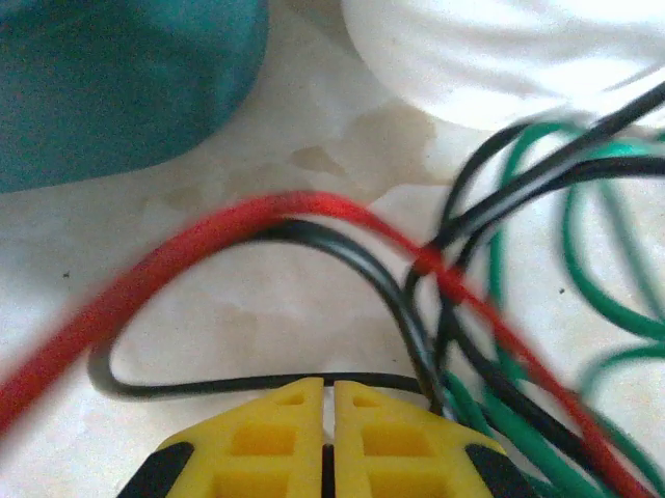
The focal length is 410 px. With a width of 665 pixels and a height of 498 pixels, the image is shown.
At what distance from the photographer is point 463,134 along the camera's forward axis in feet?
0.364

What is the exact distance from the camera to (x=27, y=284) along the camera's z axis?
10.6 cm

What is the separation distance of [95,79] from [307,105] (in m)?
0.060

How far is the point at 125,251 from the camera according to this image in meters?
0.107

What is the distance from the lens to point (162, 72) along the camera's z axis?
72mm

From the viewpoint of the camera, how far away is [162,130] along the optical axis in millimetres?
90

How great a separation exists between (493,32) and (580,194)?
47 mm

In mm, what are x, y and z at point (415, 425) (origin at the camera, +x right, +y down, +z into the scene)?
(16, 30, 71)

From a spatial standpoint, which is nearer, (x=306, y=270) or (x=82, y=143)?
(x=82, y=143)

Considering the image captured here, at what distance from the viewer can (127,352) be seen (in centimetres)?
10.2

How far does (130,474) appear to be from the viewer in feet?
0.314

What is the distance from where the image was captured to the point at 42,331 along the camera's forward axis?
103mm

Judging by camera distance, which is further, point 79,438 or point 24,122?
point 79,438

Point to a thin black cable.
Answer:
(260,385)

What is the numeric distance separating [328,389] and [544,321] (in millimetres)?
56

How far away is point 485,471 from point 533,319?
0.054 metres

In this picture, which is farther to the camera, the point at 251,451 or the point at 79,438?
the point at 79,438

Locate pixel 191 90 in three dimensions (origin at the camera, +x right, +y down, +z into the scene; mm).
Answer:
(-28, -34, 84)
